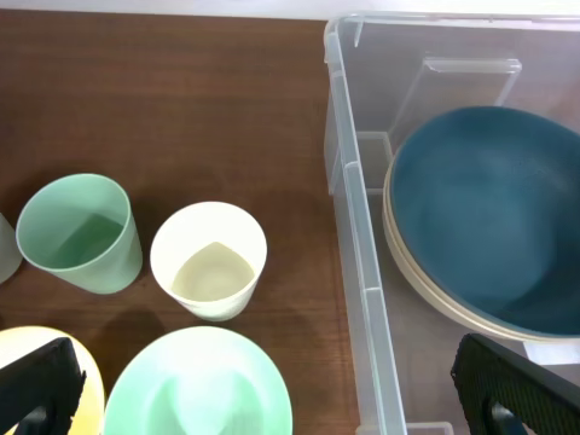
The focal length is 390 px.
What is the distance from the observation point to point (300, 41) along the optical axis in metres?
0.510

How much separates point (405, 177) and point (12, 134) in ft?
1.325

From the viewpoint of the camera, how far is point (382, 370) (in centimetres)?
19.2

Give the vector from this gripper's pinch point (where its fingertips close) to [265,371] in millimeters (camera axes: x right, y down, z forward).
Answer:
(-12, 74, 178)

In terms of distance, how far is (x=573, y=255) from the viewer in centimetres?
34.0

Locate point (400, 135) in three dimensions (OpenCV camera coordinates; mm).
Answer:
(117, -87, 423)

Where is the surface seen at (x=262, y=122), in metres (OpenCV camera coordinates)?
(-0.031, -0.106, 0.437)

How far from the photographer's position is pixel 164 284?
0.859ft

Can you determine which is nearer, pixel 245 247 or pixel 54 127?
pixel 245 247

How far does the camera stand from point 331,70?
0.288 meters

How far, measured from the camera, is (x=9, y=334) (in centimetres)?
25.9

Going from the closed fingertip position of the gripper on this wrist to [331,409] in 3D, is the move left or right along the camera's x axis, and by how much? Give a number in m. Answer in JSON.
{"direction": "right", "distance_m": 0.037}

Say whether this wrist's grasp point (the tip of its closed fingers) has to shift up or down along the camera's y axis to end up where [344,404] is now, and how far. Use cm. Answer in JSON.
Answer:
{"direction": "down", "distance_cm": 11.0}

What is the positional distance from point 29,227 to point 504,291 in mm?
371

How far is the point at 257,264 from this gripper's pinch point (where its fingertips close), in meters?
0.189

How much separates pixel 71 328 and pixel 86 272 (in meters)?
0.084

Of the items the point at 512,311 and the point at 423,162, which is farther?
the point at 423,162

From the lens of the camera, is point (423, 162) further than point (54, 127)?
No

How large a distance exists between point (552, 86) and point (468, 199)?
0.458 ft

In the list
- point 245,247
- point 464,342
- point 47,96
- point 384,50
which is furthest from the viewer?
point 47,96

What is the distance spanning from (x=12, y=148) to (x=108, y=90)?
0.120m

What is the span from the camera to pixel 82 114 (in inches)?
16.67

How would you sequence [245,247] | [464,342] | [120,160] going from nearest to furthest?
[464,342] → [245,247] → [120,160]

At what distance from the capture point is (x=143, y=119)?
1.401ft

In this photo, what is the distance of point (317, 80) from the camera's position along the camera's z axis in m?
0.476

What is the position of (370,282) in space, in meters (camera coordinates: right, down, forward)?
(0.042, 0.034, 0.208)

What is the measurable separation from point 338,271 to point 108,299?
7.94 inches
